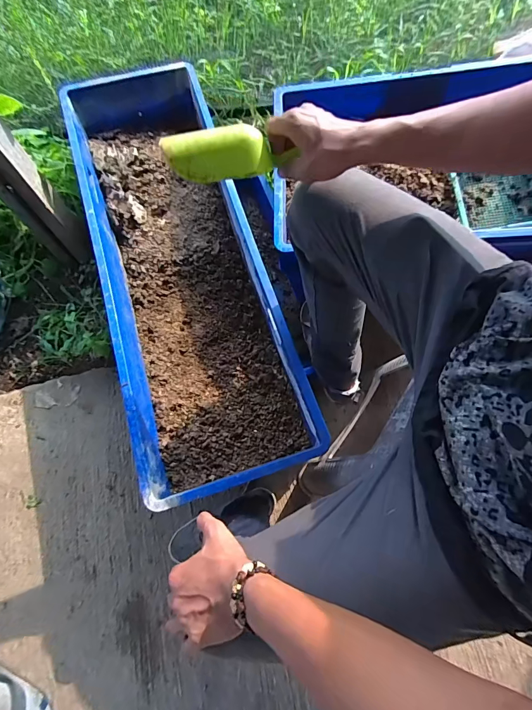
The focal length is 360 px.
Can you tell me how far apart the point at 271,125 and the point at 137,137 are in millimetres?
698

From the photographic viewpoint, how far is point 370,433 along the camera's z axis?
0.95 meters

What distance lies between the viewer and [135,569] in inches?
33.41

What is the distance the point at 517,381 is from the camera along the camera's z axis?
1.152ft

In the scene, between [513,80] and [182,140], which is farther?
[513,80]

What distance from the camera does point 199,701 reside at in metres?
0.77

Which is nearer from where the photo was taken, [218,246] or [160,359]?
[160,359]

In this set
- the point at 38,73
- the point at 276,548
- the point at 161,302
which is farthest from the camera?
the point at 38,73

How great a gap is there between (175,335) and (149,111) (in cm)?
62.2

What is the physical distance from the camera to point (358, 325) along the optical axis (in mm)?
664

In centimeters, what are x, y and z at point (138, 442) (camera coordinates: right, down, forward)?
(-22.4, 15.3, 62.5)

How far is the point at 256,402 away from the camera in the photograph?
2.512 ft

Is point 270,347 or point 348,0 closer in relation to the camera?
point 270,347

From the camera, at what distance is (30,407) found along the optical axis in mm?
961

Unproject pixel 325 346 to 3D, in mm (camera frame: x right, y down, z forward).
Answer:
(120, -17, 710)

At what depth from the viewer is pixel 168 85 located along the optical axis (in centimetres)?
91.1

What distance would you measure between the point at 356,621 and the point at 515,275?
0.37 meters

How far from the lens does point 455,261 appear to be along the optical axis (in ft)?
1.36

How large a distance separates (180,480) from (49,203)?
0.71 meters

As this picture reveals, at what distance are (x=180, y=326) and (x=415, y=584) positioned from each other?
692 millimetres

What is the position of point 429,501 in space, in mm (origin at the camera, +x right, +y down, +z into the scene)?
(171, 154, 373)

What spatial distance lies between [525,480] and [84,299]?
1058 millimetres

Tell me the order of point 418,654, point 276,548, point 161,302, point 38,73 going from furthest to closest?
point 38,73
point 161,302
point 276,548
point 418,654
